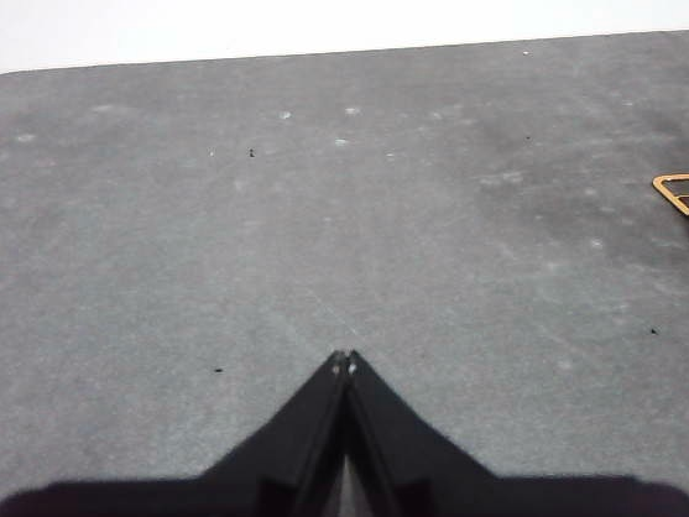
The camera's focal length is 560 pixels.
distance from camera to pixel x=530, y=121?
49.8 cm.
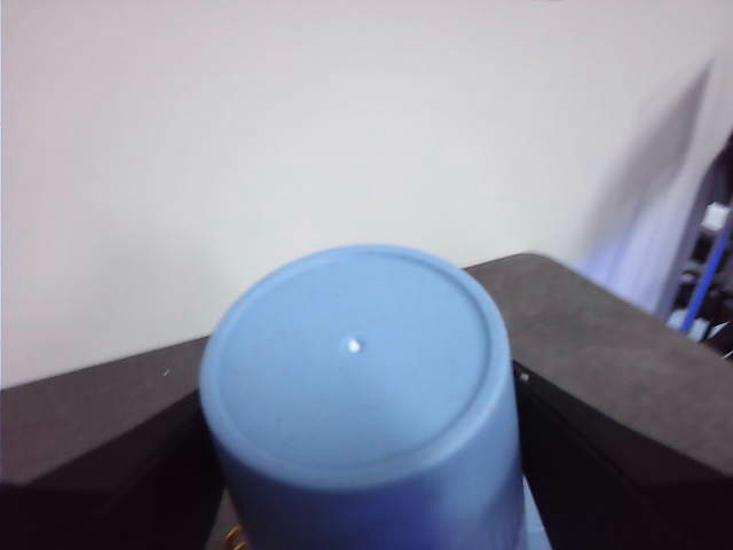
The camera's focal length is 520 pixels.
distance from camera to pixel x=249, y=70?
62.8 cm.
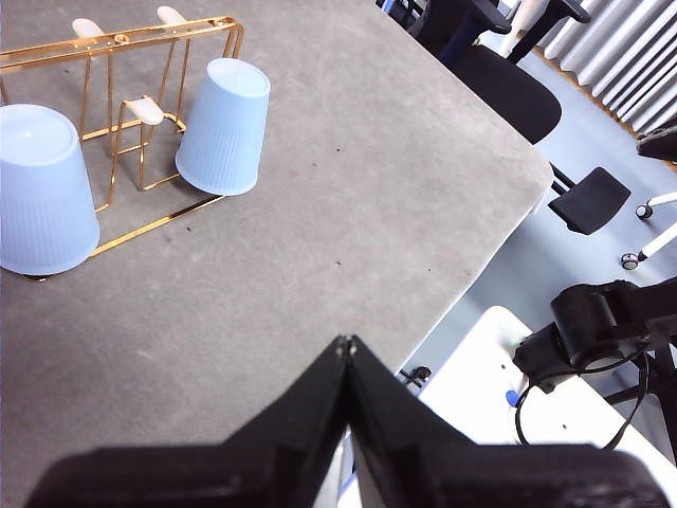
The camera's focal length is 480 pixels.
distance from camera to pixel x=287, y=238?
53.9 cm.
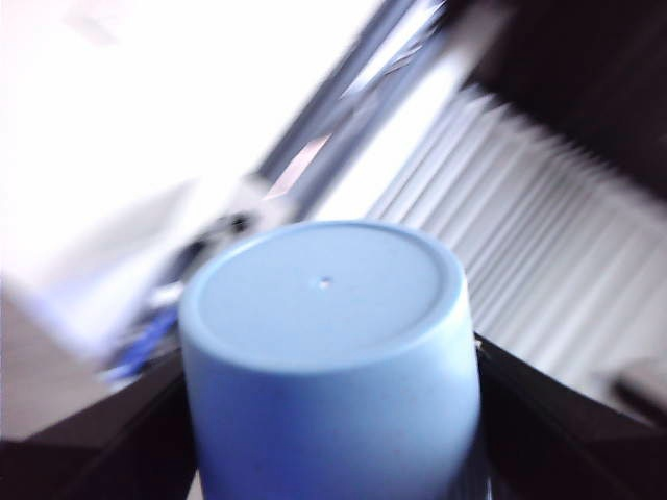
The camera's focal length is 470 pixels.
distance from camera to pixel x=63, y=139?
81.8 cm.
